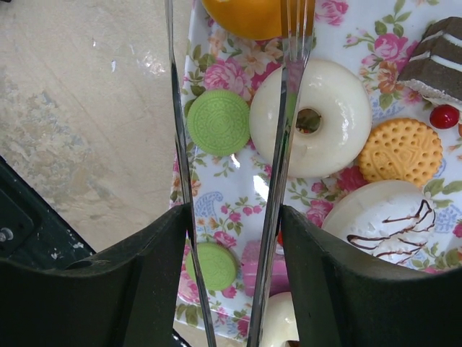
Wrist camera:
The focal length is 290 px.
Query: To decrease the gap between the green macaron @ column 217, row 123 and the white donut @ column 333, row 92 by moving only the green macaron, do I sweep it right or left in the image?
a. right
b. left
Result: a
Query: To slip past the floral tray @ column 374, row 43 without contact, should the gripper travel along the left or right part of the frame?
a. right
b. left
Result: b
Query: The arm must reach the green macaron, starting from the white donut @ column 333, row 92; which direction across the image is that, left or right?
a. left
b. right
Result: a
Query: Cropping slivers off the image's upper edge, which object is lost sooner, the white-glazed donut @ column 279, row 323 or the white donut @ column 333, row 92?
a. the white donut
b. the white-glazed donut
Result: a
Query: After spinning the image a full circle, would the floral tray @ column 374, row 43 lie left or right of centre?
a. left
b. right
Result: b
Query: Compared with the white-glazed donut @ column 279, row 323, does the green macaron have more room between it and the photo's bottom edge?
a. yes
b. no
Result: a
